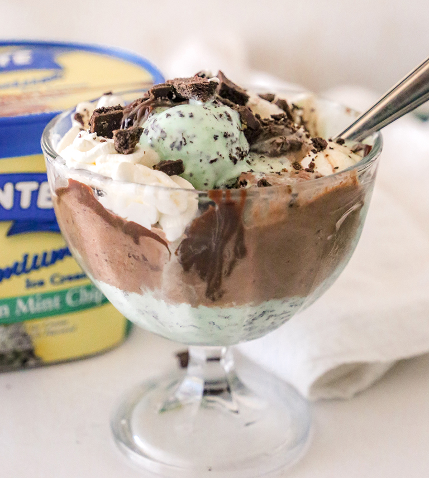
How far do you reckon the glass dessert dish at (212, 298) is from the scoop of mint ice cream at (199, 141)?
Best guess: 4.9 cm.

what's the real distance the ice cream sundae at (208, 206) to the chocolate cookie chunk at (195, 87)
Approximately 4.8 cm.

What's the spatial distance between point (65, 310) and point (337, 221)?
Around 13.3 cm, point to point.

